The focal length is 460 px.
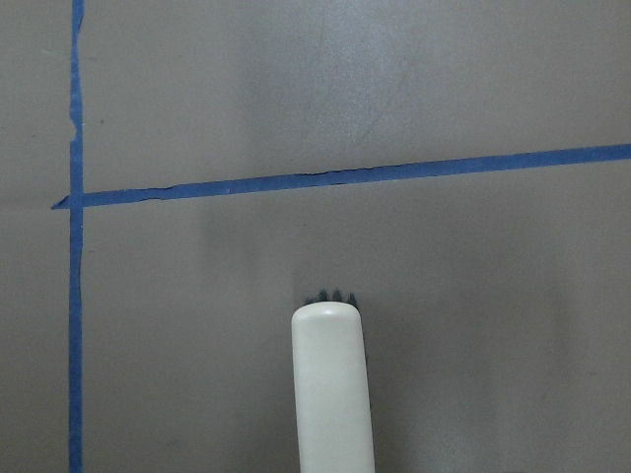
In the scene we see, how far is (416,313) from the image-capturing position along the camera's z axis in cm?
29.8

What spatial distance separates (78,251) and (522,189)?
0.309 metres

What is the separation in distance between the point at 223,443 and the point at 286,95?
242mm

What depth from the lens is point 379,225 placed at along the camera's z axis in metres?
0.306

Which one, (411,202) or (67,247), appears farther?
(67,247)

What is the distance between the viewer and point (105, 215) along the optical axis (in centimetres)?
32.6

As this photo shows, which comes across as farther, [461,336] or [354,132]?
[354,132]

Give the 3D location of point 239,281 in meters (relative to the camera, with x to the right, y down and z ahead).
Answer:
(-0.053, 0.032, 0.312)

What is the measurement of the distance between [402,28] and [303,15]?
71 millimetres

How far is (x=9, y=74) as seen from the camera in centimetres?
34.6

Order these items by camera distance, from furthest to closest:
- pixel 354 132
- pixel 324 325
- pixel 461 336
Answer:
1. pixel 354 132
2. pixel 461 336
3. pixel 324 325

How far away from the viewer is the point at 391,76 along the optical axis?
31.5 centimetres

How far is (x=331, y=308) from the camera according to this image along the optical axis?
0.250m

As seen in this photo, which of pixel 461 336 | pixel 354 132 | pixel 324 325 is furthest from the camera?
pixel 354 132

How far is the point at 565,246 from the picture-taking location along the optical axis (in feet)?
0.960

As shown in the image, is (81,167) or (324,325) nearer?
(324,325)

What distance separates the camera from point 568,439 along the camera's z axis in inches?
11.06

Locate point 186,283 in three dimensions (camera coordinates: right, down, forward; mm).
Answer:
(-90, 33, 315)

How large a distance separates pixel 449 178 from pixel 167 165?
0.197m

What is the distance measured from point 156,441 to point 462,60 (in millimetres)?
332

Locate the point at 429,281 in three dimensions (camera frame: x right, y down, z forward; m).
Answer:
(0.074, 0.030, 0.299)

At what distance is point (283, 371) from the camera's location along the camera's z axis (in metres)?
0.303

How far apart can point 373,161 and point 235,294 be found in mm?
131
